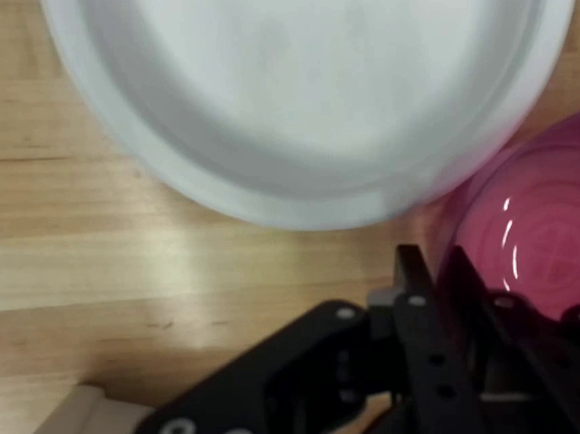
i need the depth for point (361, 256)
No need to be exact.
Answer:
19cm
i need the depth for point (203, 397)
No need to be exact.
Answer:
9cm
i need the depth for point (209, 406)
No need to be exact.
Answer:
9cm
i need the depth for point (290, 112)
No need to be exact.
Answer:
17cm
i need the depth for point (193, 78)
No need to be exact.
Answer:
16cm
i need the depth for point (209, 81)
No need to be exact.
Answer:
17cm
